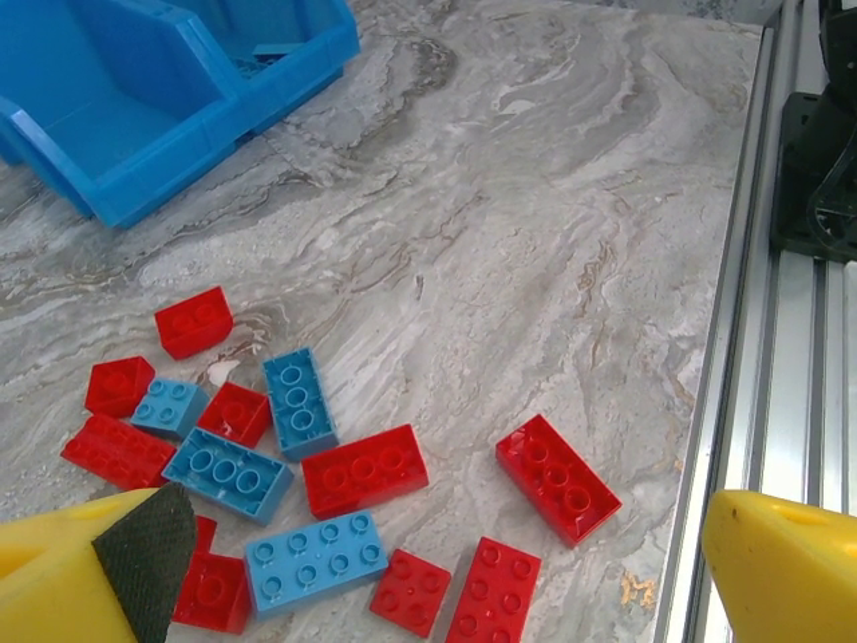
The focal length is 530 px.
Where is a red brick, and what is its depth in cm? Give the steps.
Pixel: (559, 478)
Edge pixels: (513, 431), (596, 527)
Span in pixels = √((596 − 513)² + (527 − 431)²) = 127 px
Physical span ≈ 6.4 cm
Depth = focal length × physical span / span in pixels = 530 × 6.4 / 127 = 26.7 cm
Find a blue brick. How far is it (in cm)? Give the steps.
Pixel: (316, 560)
Edge pixels: (250, 583), (380, 539)
Span in pixels = √((380 − 250)² + (583 − 539)²) = 137 px
Physical span ≈ 6.4 cm
Depth = focal length × physical span / span in pixels = 530 × 6.4 / 137 = 24.8 cm
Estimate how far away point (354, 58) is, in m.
0.583
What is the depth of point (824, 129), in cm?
38.7
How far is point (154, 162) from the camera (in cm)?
41.6
